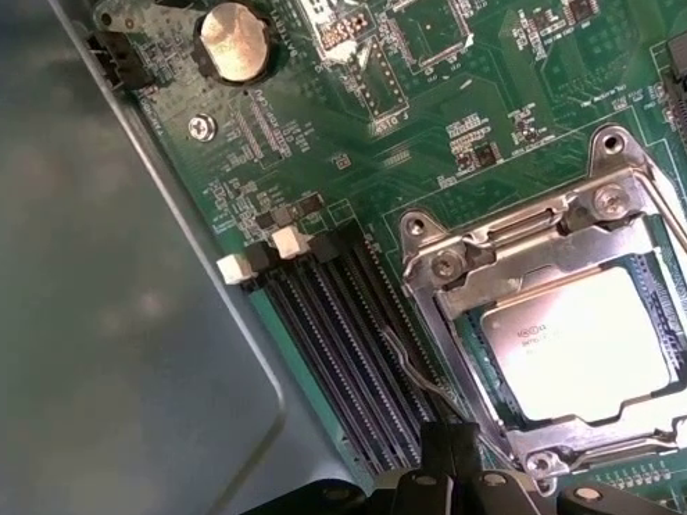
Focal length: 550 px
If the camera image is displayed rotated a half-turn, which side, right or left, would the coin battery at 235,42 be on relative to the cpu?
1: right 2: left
1
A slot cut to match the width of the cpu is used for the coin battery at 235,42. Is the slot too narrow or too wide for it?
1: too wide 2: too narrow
1
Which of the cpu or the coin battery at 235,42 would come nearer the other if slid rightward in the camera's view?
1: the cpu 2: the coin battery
2
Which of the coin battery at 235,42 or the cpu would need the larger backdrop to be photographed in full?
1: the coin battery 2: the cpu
2
